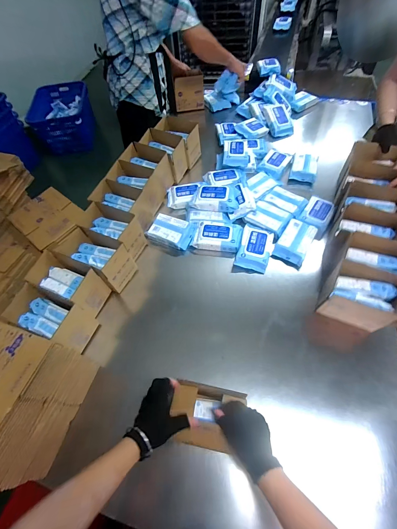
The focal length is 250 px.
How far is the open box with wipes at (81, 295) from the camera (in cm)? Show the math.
Opposite edges: (32, 267), (108, 299)
Actual size ~ 24.3 cm
Apparent size = sqrt((108 - 32)**2 + (299 - 267)**2) = 82 px
Distance from the camera = focal length * actual size / apparent size = 250 * 24.3 / 82 = 74.1 cm
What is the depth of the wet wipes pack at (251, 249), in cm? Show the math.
Opposite edges: (262, 229), (248, 271)
Actual size ~ 14.8 cm
Apparent size = sqrt((262 - 248)**2 + (271 - 229)**2) = 44 px
Distance from the camera = focal length * actual size / apparent size = 250 * 14.8 / 44 = 84.1 cm
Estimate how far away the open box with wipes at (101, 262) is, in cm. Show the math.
Opposite edges: (62, 240), (132, 278)
Actual size ~ 25.4 cm
Apparent size = sqrt((132 - 62)**2 + (278 - 240)**2) = 80 px
Distance from the camera = focal length * actual size / apparent size = 250 * 25.4 / 80 = 79.4 cm
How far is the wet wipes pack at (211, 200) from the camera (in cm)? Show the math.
Opposite edges: (191, 202), (238, 205)
Actual size ~ 17.6 cm
Apparent size = sqrt((238 - 191)**2 + (205 - 202)**2) = 47 px
Distance from the camera = focal length * actual size / apparent size = 250 * 17.6 / 47 = 93.6 cm
